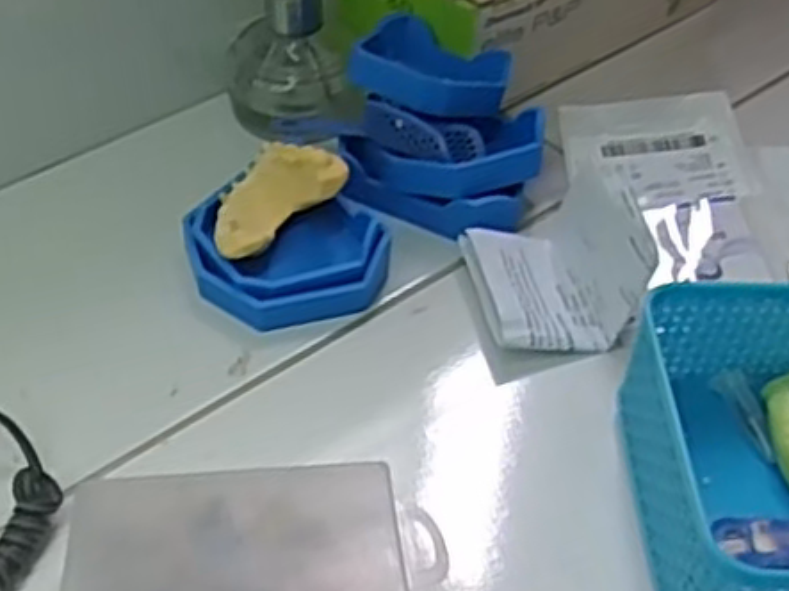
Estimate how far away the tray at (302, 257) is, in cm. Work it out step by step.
Opposite edges: (186, 253), (391, 253)
Real size ≈ 9.6 cm
Size in the image = 391 - 186 = 205 px
Focal length ≈ 1070 px
Distance = focal length * real size / size in the image = 1070 * 9.6 / 205 = 50.1 cm
